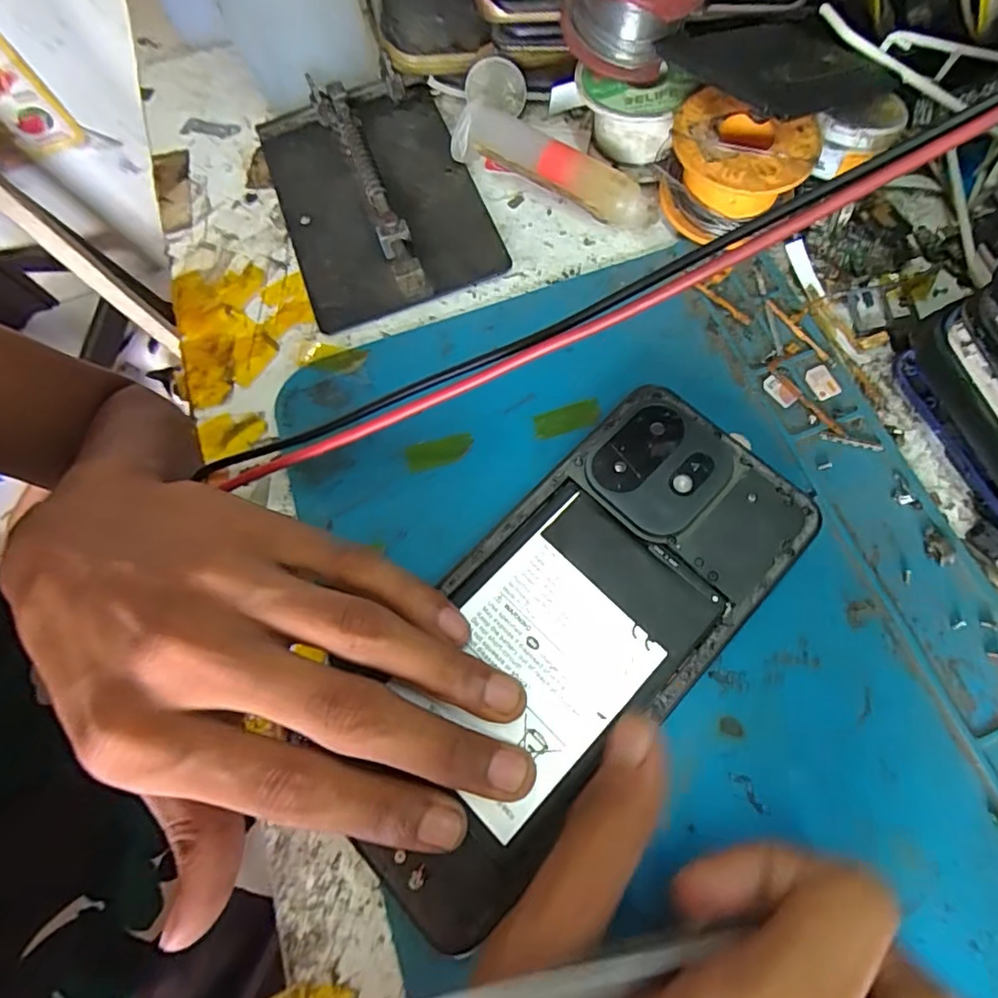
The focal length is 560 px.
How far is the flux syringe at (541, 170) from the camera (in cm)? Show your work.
Endpoints: (454, 127), (650, 212)
Actual span ≈ 8.8 cm
Apparent span = sqrt((650 - 454)^2 + (212 - 127)^2) = 214 px
Depth = focal length * actual span / apparent span = 560 * 8.8 / 214 = 23.0 cm
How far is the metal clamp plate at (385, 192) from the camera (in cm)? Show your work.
Endpoints: (328, 84), (406, 309)
Actual span ≈ 9.9 cm
Apparent span = sqrt((406 - 328)^2 + (309 - 84)^2) = 238 px
Depth = focal length * actual span / apparent span = 560 * 9.9 / 238 = 23.3 cm
